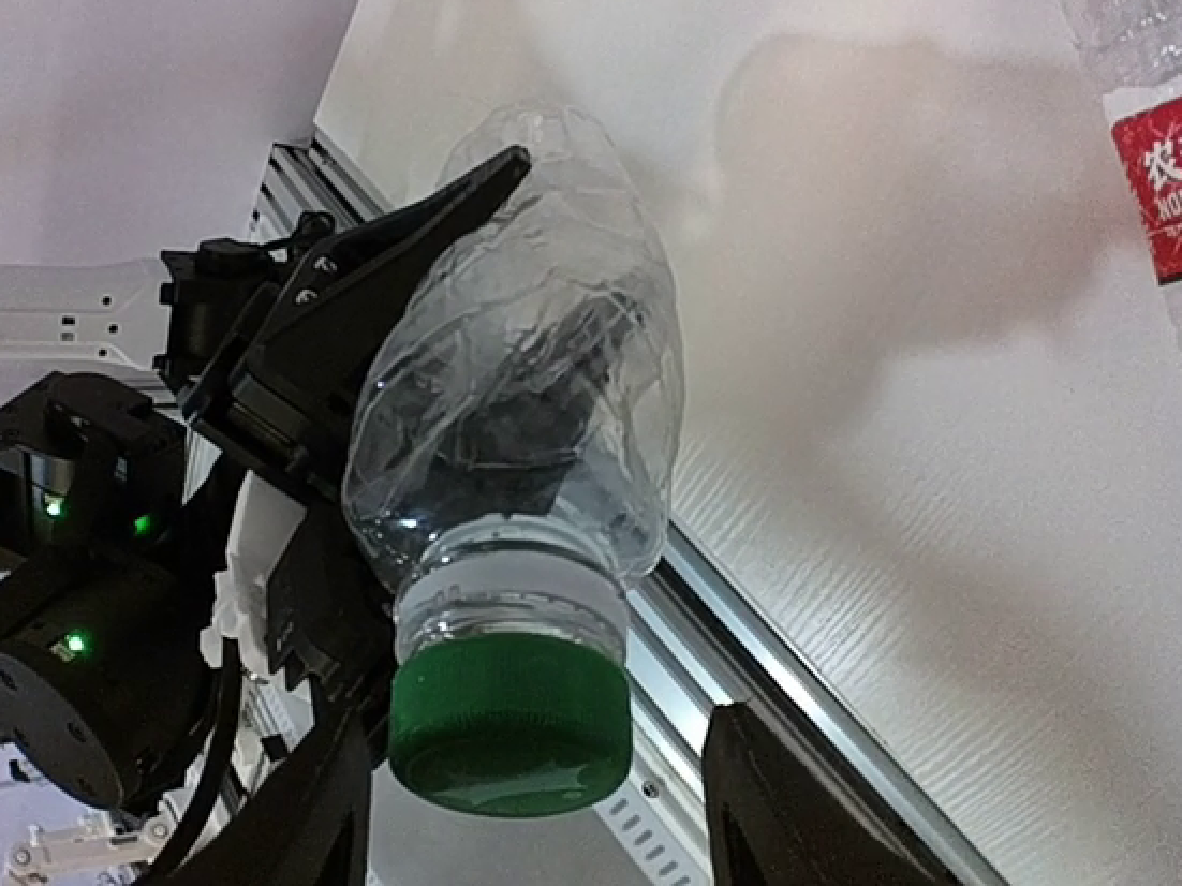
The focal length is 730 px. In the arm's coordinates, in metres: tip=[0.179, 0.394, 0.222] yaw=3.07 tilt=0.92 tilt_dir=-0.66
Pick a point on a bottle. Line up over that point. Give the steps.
Bottle: pixel (507, 490)
Where the gripper would land: (957, 511)
Offset right in the image ≈ -0.012 m
Offset up in the image ≈ 0.035 m
Image right, in the arm's axes = (cos(yaw), sin(yaw)) = (cos(3.07), sin(3.07)) = (-0.997, 0.072)
Image up, in the arm's axes = (-sin(yaw), cos(yaw)) = (-0.072, -0.997)
Move = offset right · image right + offset up · image up = -0.012 · (-0.997, 0.072) + 0.035 · (-0.072, -0.997) = (0.009, -0.036) m
Target = tip + move = (0.179, 0.394) + (0.009, -0.036) = (0.188, 0.358) m
Distance to move = √(0.009² + (-0.036)²) = 0.037 m
Already lined up (within 0.02 m)? 0.037 ≥ 0.02, so no
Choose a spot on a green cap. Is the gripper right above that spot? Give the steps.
Green cap: pixel (511, 726)
Where the gripper would land: (957, 511)
Offset right in the image ≈ 0.012 m (measured in the arm's xy plane; from this camera angle, the point appears left of the landing spot)
Offset up in the image ≈ 0.013 m (measured in the arm's xy plane; from this camera angle, the point appears below the landing spot)
Image right, in the arm's axes = (cos(yaw), sin(yaw)) = (cos(3.07), sin(3.07)) = (-0.997, 0.072)
Image up, in the arm's axes = (-sin(yaw), cos(yaw)) = (-0.072, -0.997)
Move = offset right · image right + offset up · image up = 0.012 · (-0.997, 0.072) + 0.013 · (-0.072, -0.997) = (-0.013, -0.012) m
Target = tip + move = (0.179, 0.394) + (-0.013, -0.012) = (0.166, 0.382) m
Distance to move = √((-0.013)² + (-0.012)²) = 0.018 m
Lined up (within 0.02 m)? 0.018 < 0.02, so yes
